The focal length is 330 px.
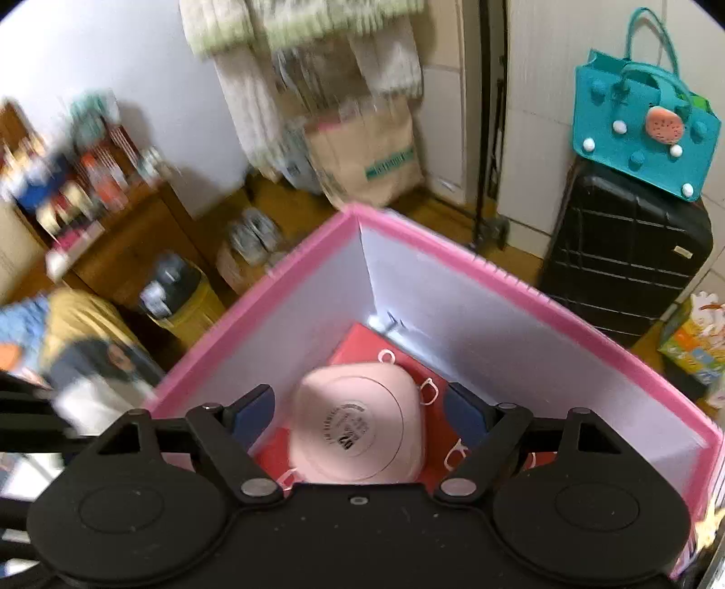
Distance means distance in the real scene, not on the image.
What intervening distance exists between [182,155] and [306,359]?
1.313 meters

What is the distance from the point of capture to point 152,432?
0.228 feet

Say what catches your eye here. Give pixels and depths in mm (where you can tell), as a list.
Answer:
- black suitcase (625,258): 556 mm
- teal bag (644,132)
- round label (358,431): 175 mm

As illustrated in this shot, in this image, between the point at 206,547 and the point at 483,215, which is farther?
the point at 483,215

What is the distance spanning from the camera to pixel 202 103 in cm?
104.0

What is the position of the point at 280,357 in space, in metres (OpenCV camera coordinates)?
(-0.041, 0.024, 0.174)

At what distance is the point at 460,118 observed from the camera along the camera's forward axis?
0.915 m

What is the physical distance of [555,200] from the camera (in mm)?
799

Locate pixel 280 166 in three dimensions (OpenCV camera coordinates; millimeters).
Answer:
(-275, -514, 1091)

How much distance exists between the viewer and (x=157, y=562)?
0.106 feet

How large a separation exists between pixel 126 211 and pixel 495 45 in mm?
1203

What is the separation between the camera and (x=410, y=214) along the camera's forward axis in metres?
1.233

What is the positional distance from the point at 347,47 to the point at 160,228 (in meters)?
0.828

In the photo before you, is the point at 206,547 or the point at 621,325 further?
the point at 621,325

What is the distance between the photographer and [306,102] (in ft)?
3.757

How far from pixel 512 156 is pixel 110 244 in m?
1.172

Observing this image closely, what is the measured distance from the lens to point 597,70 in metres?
0.355

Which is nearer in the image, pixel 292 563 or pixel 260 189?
pixel 292 563
